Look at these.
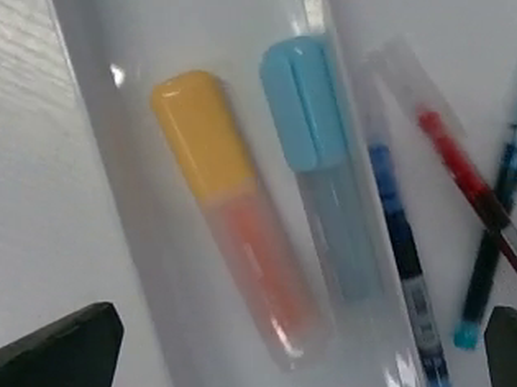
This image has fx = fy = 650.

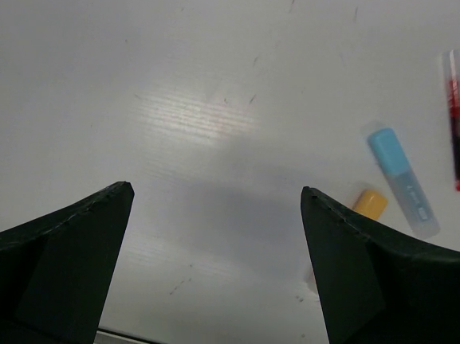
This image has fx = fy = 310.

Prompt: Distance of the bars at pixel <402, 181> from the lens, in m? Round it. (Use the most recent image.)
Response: Estimated at 0.30 m.

